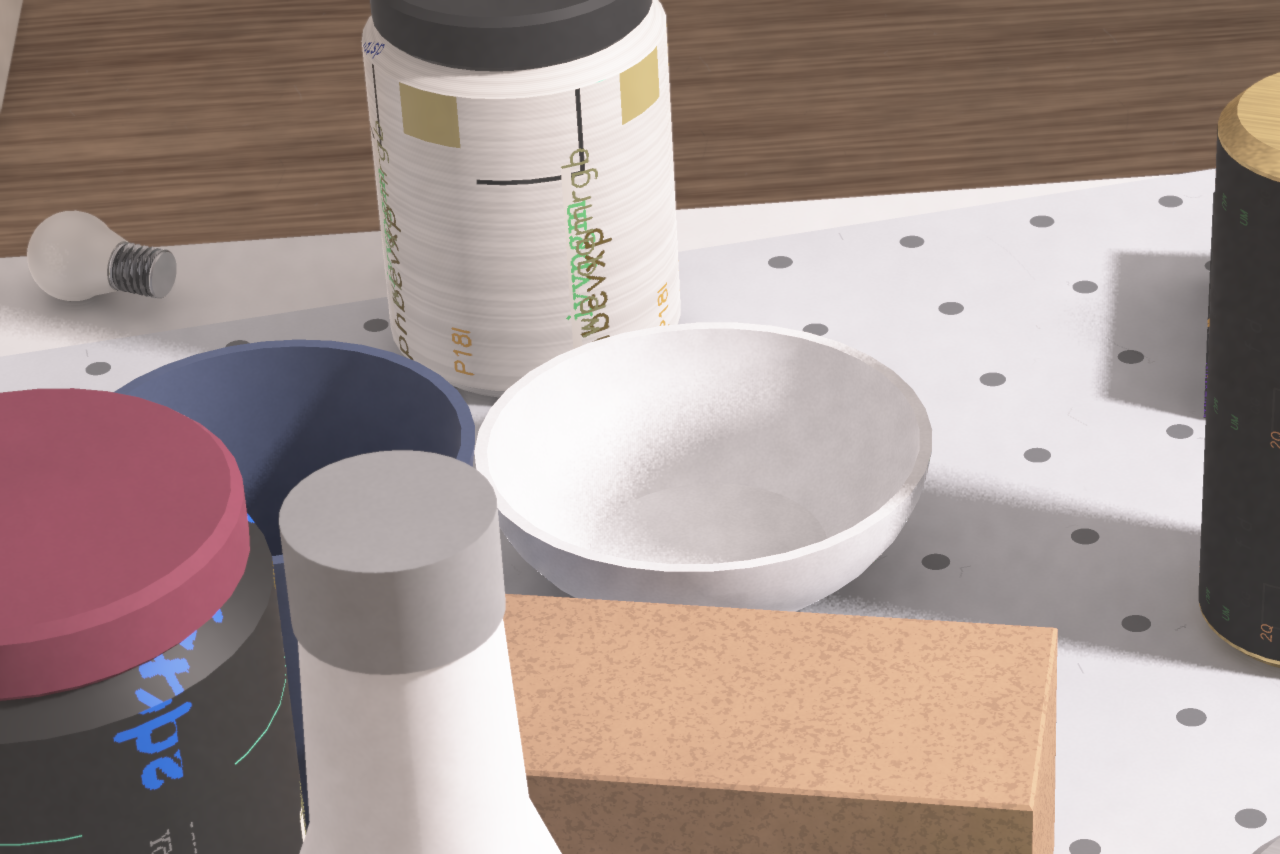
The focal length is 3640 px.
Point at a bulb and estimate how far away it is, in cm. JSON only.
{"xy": [95, 260], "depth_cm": 99.6}
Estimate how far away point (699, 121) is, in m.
2.56
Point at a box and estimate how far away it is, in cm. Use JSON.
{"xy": [782, 730], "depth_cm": 73.3}
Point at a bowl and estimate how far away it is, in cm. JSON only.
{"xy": [706, 465], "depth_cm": 91.3}
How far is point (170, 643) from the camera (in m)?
0.63
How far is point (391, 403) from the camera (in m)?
0.81
